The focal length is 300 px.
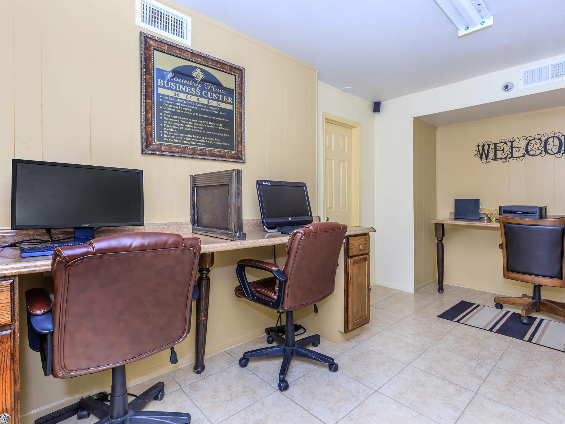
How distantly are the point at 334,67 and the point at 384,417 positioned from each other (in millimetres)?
2991

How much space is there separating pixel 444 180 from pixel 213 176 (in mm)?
3566

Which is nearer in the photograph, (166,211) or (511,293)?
(166,211)

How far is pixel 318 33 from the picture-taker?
8.12 ft

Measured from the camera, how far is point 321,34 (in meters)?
2.49

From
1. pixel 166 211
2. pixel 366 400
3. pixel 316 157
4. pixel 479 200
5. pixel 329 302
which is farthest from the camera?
pixel 479 200

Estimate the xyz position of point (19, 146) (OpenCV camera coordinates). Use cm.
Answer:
(-137, -34, 159)

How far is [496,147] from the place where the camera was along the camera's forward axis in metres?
3.77

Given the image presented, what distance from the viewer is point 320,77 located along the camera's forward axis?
130 inches

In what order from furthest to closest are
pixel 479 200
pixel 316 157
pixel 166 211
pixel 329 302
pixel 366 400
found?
pixel 479 200
pixel 316 157
pixel 329 302
pixel 166 211
pixel 366 400

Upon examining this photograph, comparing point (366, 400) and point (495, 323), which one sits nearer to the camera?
point (366, 400)

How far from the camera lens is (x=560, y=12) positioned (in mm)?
2163

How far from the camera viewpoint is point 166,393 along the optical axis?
187 centimetres

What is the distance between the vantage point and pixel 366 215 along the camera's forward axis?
13.5ft

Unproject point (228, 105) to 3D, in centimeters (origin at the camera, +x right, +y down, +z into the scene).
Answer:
(-43, -85, 240)

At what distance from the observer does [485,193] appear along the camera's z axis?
12.7ft

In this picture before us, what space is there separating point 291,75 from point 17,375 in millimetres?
2827

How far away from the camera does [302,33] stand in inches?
97.3

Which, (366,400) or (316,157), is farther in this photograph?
(316,157)

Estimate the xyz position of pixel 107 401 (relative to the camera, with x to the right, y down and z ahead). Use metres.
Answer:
(-1.02, 1.11, 1.78)

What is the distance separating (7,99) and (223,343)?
2.07 m

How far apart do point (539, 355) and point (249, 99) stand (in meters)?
3.07

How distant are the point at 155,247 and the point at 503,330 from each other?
311 centimetres
